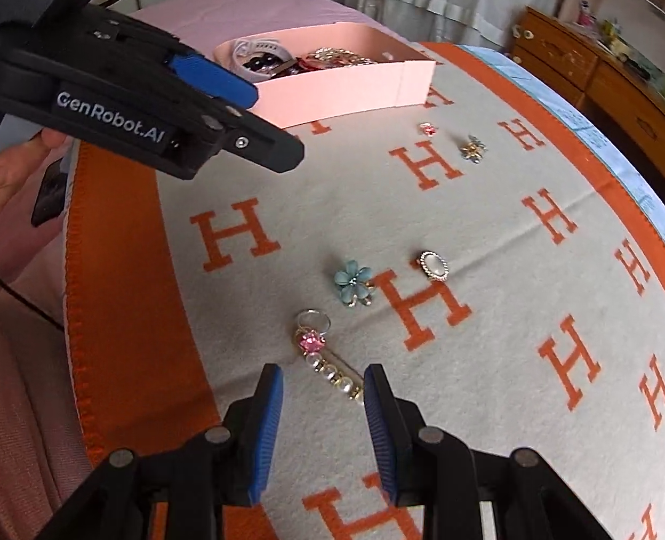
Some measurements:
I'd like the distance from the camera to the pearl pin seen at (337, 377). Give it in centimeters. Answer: ~14.7 cm
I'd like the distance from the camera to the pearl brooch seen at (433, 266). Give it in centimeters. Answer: ~18.0 cm
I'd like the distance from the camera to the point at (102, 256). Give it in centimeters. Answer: ~17.4 cm
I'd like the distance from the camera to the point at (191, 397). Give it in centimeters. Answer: ~13.7 cm
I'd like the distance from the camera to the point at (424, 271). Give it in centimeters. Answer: ~18.0 cm
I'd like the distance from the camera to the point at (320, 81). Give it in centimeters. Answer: ~21.9 cm
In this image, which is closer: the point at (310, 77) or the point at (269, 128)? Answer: The point at (269, 128)
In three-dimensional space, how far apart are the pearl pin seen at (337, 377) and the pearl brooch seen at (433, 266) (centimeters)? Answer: ~8.3 cm
